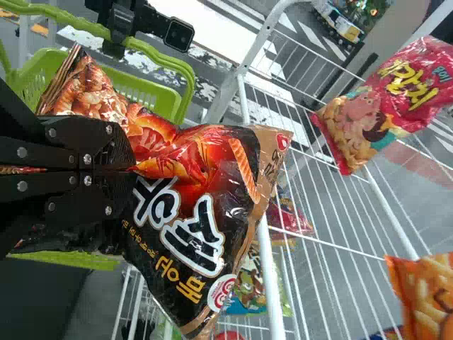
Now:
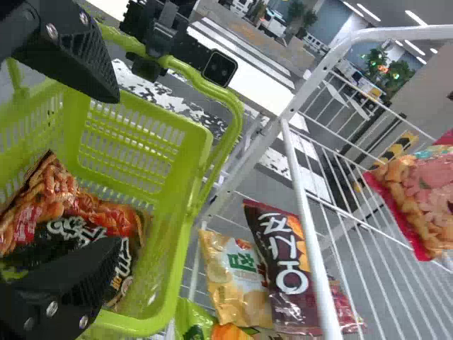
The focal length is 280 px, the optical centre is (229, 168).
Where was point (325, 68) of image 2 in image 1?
[268, 27]
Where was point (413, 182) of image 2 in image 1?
[341, 117]
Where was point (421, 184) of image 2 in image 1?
[347, 118]
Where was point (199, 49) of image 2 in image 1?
[159, 19]
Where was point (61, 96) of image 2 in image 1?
[45, 71]
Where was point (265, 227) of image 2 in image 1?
hidden
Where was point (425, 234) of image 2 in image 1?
[347, 156]
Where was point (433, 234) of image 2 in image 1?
[352, 155]
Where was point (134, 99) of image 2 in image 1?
[110, 69]
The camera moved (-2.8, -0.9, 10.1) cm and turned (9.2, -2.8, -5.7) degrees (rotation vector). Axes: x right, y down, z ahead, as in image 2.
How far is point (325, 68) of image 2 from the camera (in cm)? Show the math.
Match in image 1: (268, 27)
Lens distortion: small
Corrected for the turn = (268, 27) rotated by (-9.2, 2.8, 5.7) degrees = (290, 83)
Shift in x = 290 - 325 = -35 px
Pixels from centre = 290 - 229 = 61 px
Depth = (focal length * move right - pixels from centre * move ahead) / shift = (280 * (-2.8) - 61 * 10.1) / (-35) = (-784 - 616.1) / (-35) = -1400.1 / (-35) = 40.0 cm
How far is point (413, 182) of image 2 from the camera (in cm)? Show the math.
Match in image 1: (341, 117)
Lens distortion: small
Corrected for the turn = (341, 117) rotated by (-9.2, 2.8, 5.7) degrees = (358, 174)
Shift in x = 358 - 413 = -55 px
Pixels from centre = 358 - 229 = 129 px
Depth = (focal length * move right - pixels from centre * move ahead) / shift = (280 * (-2.8) - 129 * 10.1) / (-55) = (-784 - 1302.9) / (-55) = -2086.9 / (-55) = 37.9 cm
